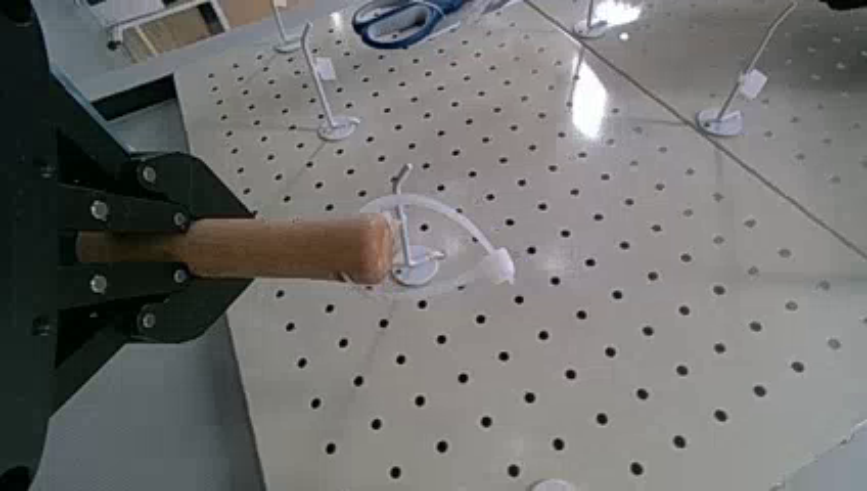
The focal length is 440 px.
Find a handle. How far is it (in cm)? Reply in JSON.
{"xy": [277, 250], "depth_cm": 10.7}
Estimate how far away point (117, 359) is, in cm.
33.3
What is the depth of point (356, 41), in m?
0.496
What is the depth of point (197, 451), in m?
0.288
